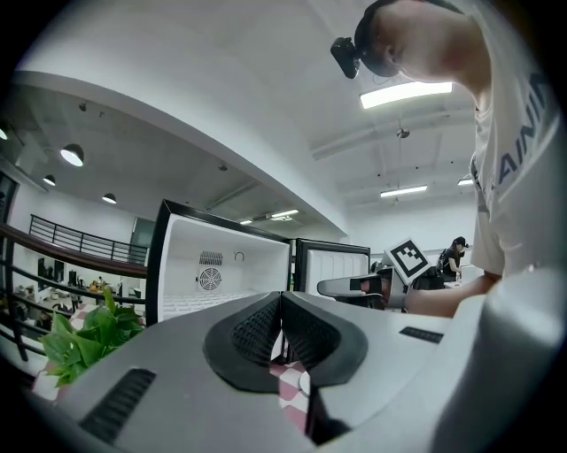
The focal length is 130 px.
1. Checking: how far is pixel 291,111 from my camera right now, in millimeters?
approximately 1910 mm
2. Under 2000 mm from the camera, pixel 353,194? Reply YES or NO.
NO
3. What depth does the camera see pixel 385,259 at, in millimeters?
approximately 185 mm
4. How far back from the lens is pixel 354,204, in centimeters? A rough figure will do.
approximately 443 cm
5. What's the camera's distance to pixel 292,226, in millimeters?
approximately 5434 mm
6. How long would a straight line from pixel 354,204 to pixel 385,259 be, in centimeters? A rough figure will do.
approximately 499 cm
